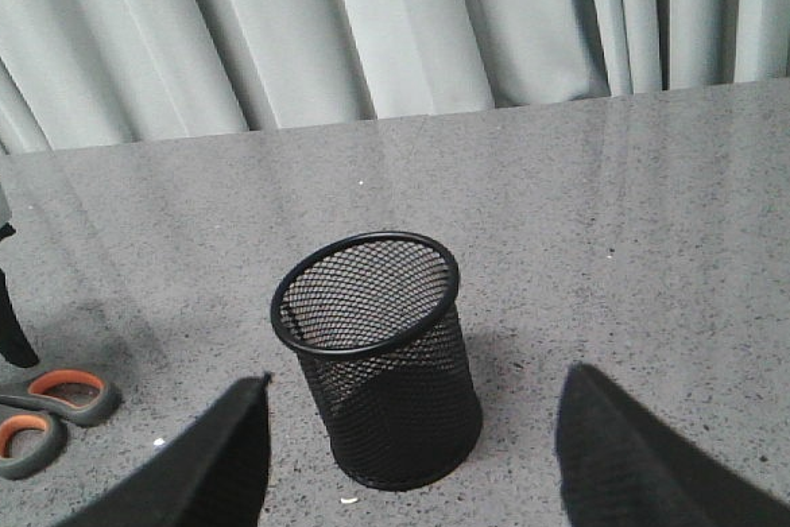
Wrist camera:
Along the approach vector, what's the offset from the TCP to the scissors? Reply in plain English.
Around 10.0 inches forward.
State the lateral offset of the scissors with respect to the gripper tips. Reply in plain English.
Estimate: 9.6 inches to the left.
